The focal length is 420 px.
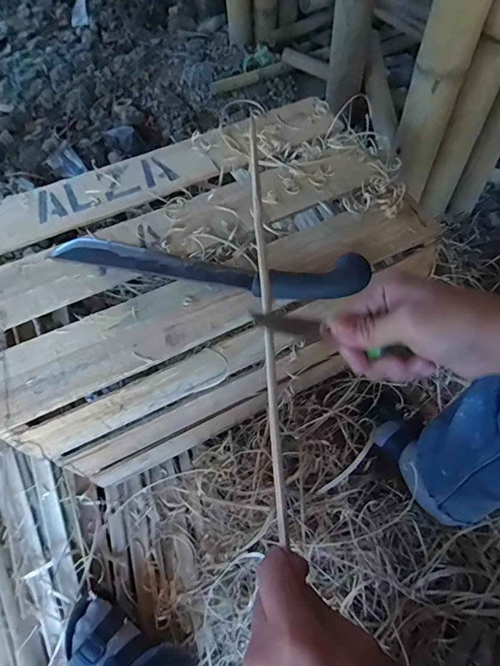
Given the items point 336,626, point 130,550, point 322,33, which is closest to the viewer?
point 336,626

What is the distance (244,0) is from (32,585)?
1.61 metres

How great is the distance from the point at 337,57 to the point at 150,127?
0.56 m

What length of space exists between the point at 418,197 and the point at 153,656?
2.979ft

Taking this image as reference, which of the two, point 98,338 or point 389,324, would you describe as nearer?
point 389,324

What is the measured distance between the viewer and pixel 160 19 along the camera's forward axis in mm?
1468

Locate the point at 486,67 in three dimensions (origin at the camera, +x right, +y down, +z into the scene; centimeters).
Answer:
(37.1, -41.6, 66.5)

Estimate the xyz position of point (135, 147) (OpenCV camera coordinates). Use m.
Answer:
(-0.322, -0.523, 1.196)

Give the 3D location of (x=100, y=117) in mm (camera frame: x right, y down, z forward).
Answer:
(-447, -646, 1269)

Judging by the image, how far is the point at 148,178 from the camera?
24.47 inches

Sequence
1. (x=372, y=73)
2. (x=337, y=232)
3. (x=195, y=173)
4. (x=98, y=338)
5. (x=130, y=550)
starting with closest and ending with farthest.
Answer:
(x=98, y=338), (x=337, y=232), (x=195, y=173), (x=130, y=550), (x=372, y=73)

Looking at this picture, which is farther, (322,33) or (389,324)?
(322,33)

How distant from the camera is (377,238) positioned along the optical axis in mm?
552

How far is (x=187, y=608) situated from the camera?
26.19 inches

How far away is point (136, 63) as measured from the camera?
137.1 centimetres

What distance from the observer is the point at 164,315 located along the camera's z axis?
509 mm

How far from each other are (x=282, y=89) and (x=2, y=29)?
40.21 inches

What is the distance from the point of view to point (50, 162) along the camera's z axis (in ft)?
3.90

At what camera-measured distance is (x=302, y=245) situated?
547 mm

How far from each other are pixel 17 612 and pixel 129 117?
123.3 centimetres

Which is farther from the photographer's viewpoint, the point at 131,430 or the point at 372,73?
the point at 372,73

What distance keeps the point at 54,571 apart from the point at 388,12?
1.54 meters

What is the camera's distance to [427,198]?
2.991ft
